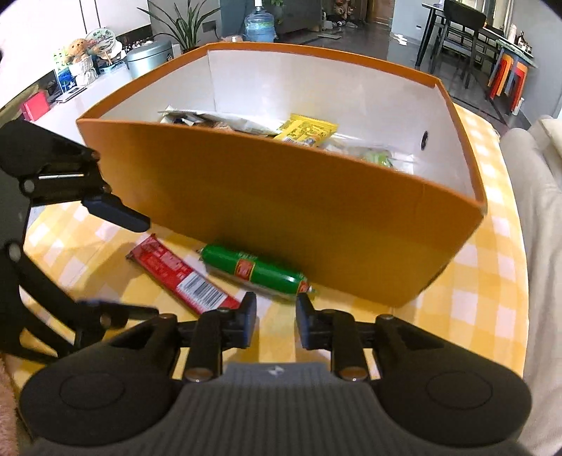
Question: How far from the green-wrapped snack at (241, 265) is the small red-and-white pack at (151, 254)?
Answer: 8 cm

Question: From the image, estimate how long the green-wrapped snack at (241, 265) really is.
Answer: 9 cm

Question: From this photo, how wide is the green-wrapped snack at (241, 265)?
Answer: 2 cm

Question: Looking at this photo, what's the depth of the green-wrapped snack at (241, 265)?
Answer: 19 cm

